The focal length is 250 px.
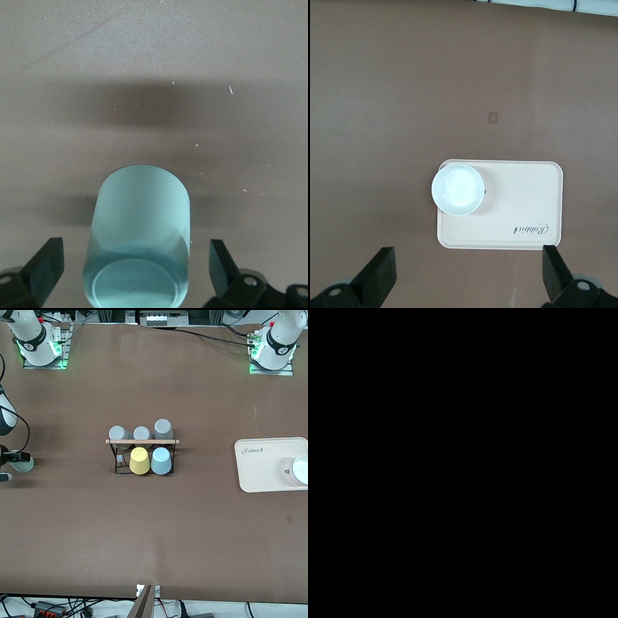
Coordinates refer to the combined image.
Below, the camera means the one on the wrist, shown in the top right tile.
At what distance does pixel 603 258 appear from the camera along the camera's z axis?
592 mm

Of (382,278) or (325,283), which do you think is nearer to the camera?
(382,278)

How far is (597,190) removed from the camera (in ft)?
1.95

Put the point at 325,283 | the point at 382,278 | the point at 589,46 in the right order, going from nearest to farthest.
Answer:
the point at 382,278
the point at 589,46
the point at 325,283

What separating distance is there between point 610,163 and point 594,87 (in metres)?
0.19

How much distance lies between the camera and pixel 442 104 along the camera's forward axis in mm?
620

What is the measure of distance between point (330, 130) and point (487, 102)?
0.39 metres

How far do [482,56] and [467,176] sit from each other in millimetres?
296

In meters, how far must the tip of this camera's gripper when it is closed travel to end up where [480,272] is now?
0.51

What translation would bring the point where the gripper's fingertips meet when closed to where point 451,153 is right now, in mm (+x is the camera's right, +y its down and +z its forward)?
(-33, -65, 456)

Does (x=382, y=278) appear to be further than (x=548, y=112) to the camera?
No

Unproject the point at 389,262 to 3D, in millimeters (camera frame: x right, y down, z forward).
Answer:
(-42, 62, 145)

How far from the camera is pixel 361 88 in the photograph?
2.085 feet

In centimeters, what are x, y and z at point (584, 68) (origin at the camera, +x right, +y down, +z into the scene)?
(29.8, -21.3, 59.2)

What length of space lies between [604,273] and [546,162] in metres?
0.32

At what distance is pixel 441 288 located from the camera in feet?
2.04

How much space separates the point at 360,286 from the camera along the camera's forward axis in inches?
4.61

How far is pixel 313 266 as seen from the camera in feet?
2.12

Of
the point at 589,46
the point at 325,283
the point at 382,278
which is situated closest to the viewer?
the point at 382,278

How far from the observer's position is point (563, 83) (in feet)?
1.96

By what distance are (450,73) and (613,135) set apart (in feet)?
1.42

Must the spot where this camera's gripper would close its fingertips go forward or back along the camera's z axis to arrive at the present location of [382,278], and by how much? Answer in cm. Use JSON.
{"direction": "back", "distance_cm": 3.0}

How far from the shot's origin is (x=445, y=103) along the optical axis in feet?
2.03

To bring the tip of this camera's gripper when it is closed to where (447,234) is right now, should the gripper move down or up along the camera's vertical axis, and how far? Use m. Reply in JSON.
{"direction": "down", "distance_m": 0.136}

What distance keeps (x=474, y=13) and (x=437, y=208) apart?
1.611 ft

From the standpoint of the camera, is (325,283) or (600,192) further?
(325,283)

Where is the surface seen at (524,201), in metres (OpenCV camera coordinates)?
(0.149, 0.119, 0.606)
